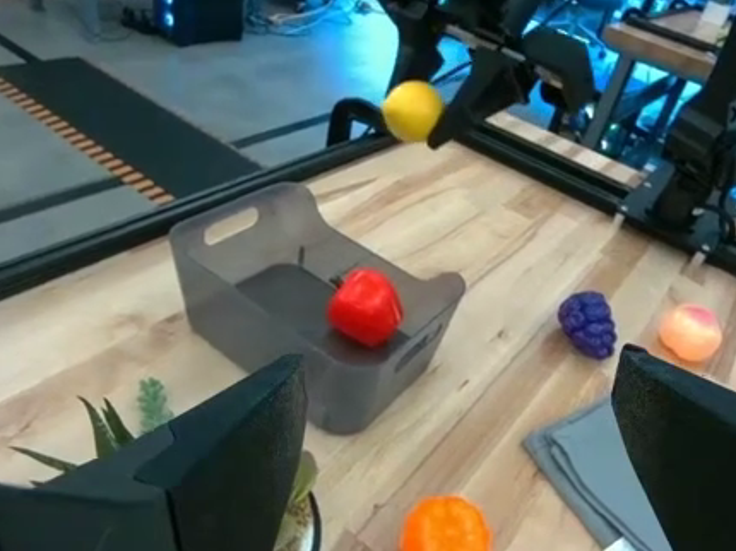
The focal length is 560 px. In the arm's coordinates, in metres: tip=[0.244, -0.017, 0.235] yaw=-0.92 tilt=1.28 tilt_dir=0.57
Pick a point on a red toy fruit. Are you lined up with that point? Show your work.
Red toy fruit: pixel (363, 307)
Going straight down, the gripper lands: below the image
Error right in the image ~ 0.007 m
Error up in the image ~ 0.252 m
Image right, in the arm's axes = (cos(yaw), sin(yaw)) = (cos(-0.92), sin(-0.92)) = (0.606, -0.796)
Image up, in the arm's axes = (-sin(yaw), cos(yaw)) = (0.796, 0.606)
Move = error right * image right + error up * image up = 0.007 * (0.606, -0.796) + 0.252 * (0.796, 0.606) = (0.205, 0.147) m
Goal = tip + move = (0.244, -0.017) + (0.205, 0.147) = (0.449, 0.130) m
Distance to move = sqrt(0.205**2 + 0.147**2) = 0.252 m
Lined up (within 0.02 m)? 0.252 >= 0.02, so no
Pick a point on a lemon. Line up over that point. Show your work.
Lemon: pixel (413, 105)
Going straight down, the gripper lands: below the image
Error right in the image ~ 0.008 m
Error up in the image ~ 0.302 m
Image right, in the arm's axes = (cos(yaw), sin(yaw)) = (cos(-0.92), sin(-0.92)) = (0.606, -0.796)
Image up, in the arm's axes = (-sin(yaw), cos(yaw)) = (0.796, 0.606)
Move = error right * image right + error up * image up = 0.008 * (0.606, -0.796) + 0.302 * (0.796, 0.606) = (0.245, 0.177) m
Goal = tip + move = (0.244, -0.017) + (0.245, 0.177) = (0.489, 0.160) m
Distance to move = sqrt(0.245**2 + 0.177**2) = 0.302 m
Lined up before moving (within 0.02 m)? 0.302 >= 0.02, so no
